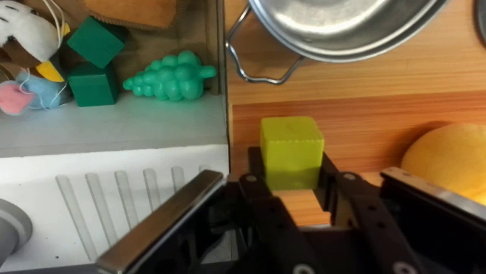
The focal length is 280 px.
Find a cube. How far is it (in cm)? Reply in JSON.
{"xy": [291, 137], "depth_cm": 14.3}
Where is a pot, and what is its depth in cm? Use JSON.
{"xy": [335, 31], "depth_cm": 14.4}
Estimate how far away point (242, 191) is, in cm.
11.7
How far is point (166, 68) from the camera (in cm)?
22.0
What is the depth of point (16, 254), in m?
0.21
